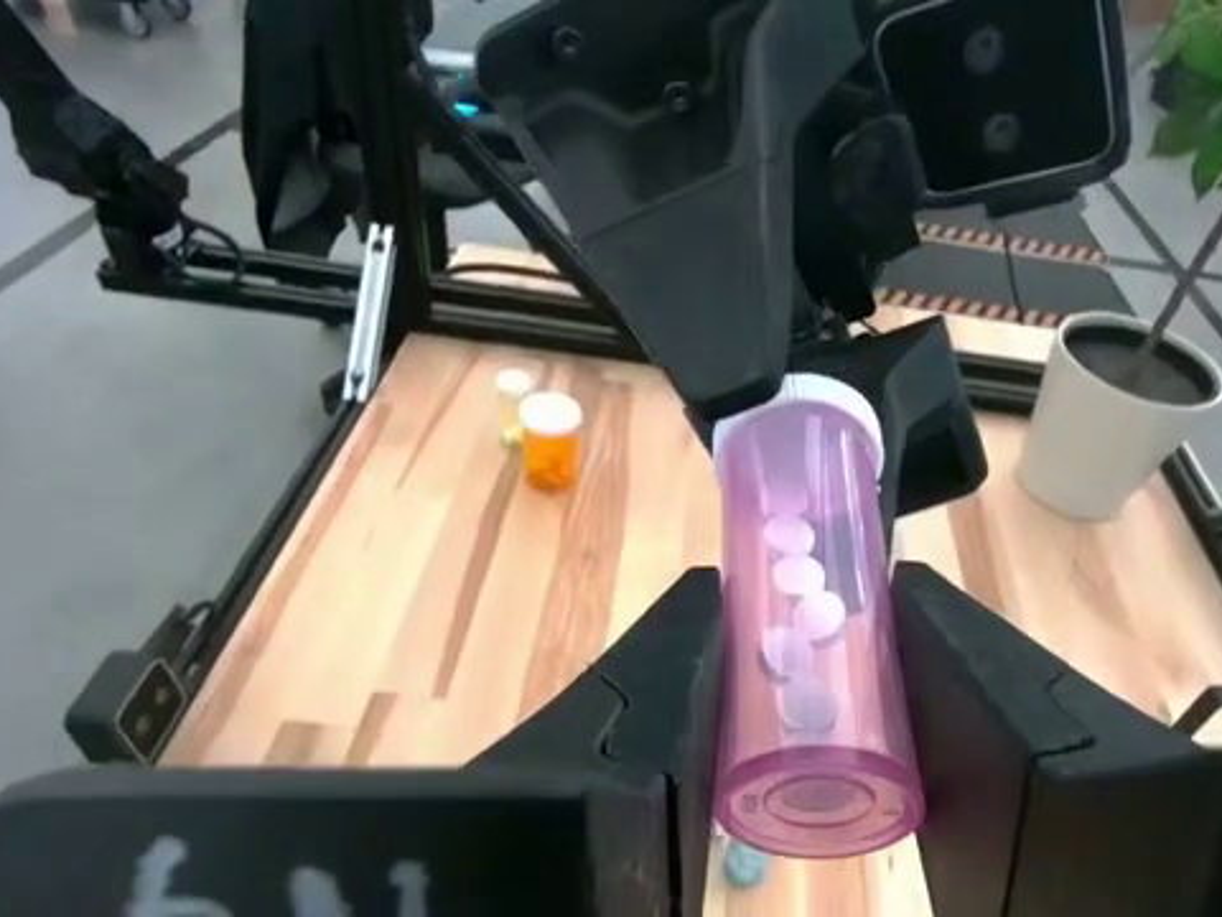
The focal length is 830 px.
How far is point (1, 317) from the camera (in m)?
1.970
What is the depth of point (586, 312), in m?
0.803
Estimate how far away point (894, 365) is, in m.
0.170
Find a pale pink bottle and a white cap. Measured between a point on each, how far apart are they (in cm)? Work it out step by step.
Pale pink bottle: pixel (818, 790), depth ≈ 8.5 cm
White cap: pixel (808, 385), depth ≈ 12.3 cm
Offset across the image ≈ 4.5 cm
Depth offset = 12.3 − 8.5 = 3.8 cm
Straight-line distance = √(offset across the image² + depth offset²) = √(4.5² + 3.8²) = 5.9 cm
